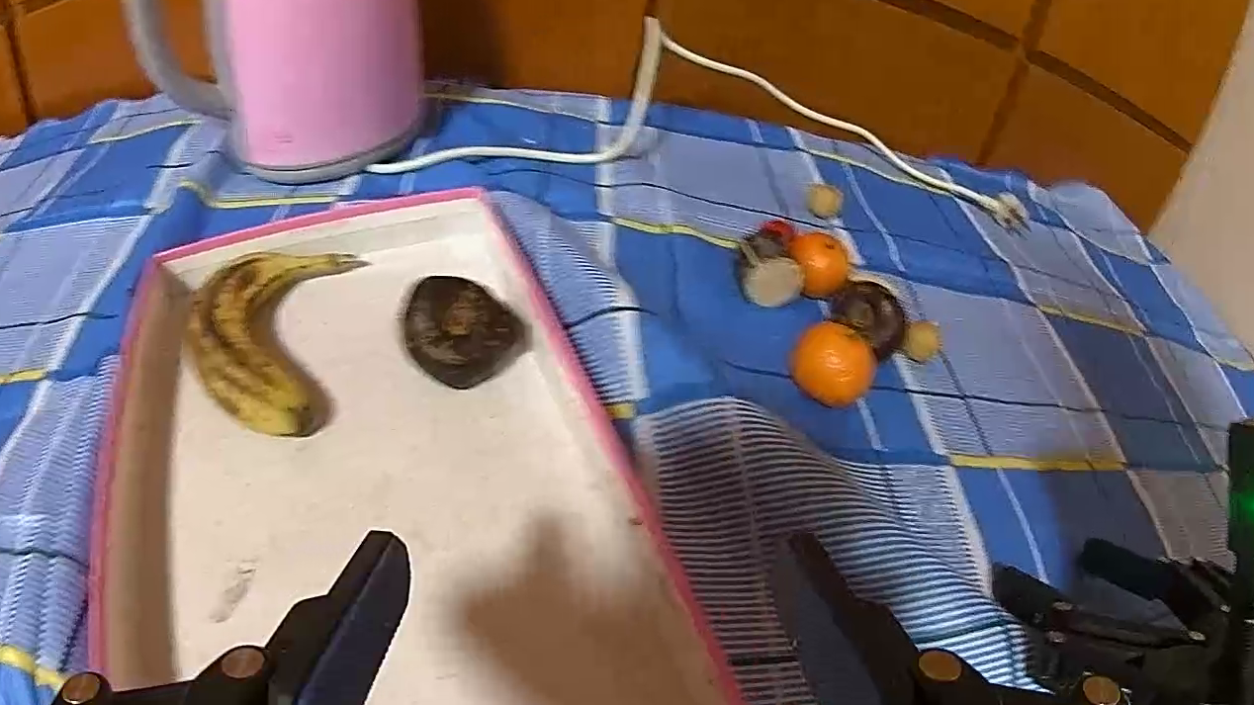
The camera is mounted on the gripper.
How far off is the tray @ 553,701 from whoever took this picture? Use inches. 6.6
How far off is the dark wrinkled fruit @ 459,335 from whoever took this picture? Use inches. 9.4
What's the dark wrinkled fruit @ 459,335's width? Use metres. 0.049
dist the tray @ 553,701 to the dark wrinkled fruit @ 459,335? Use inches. 5.6
